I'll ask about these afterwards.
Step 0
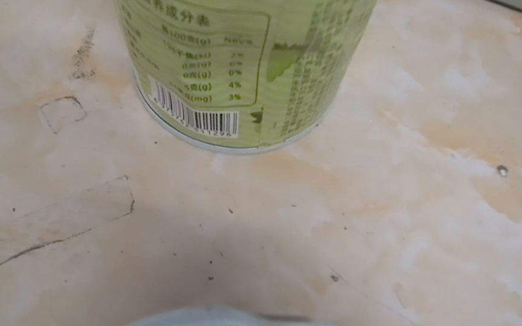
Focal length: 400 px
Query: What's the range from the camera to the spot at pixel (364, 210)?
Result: 12.5 centimetres.
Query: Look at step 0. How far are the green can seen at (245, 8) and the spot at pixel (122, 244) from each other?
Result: 7.0 centimetres.
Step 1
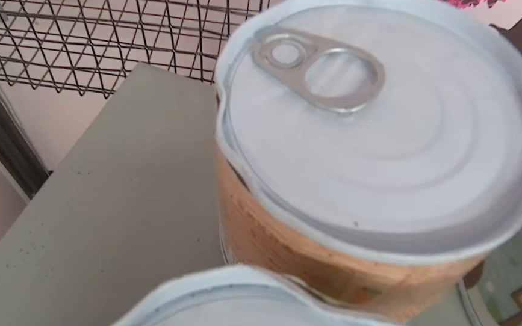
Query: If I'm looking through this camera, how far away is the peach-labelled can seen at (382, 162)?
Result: 8.6 centimetres.
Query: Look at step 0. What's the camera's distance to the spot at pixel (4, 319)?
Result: 10.1 centimetres.
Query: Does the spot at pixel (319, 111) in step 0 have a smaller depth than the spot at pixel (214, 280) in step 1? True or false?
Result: False.
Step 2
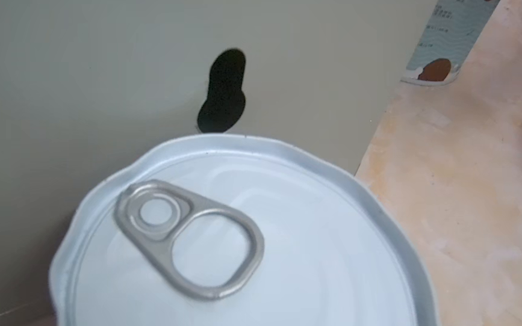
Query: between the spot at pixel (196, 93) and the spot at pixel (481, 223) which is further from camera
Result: The spot at pixel (481, 223).
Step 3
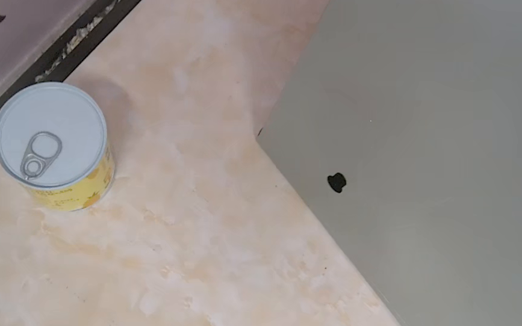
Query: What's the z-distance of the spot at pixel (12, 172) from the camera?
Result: 25.8 centimetres.
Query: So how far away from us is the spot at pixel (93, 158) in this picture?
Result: 27.4 centimetres.
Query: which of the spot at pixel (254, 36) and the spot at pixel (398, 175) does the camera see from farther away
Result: The spot at pixel (254, 36).
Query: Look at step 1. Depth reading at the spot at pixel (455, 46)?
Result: 10.6 centimetres.
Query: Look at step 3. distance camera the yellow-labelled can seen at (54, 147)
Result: 27.0 centimetres.
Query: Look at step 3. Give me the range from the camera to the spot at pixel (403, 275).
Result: 30.1 centimetres.
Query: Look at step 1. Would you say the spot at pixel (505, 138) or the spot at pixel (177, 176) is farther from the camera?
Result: The spot at pixel (177, 176).
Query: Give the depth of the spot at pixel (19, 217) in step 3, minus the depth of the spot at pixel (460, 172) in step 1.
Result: 21.8 centimetres.
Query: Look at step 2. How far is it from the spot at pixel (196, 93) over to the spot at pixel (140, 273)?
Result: 4.5 centimetres.
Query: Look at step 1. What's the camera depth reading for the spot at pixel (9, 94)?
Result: 46.6 centimetres.
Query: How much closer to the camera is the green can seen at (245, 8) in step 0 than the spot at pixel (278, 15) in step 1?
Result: 2.7 centimetres.
